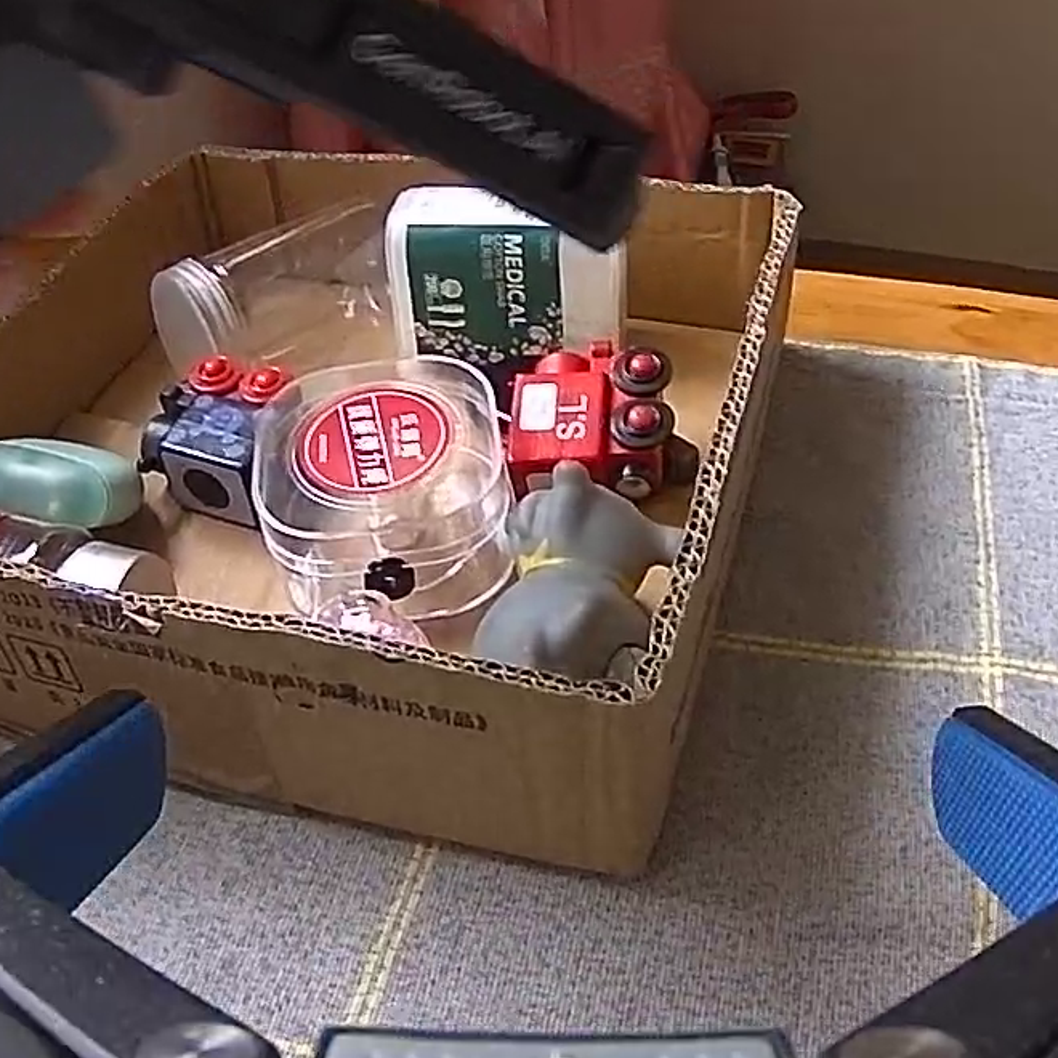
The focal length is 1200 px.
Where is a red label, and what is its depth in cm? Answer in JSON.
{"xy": [366, 443], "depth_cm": 35.1}
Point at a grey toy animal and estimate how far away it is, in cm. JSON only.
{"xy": [579, 545], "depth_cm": 31.4}
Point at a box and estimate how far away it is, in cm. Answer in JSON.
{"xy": [481, 754], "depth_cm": 27.1}
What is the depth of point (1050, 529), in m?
0.390
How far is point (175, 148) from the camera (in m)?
0.746
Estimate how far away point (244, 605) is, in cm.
36.4
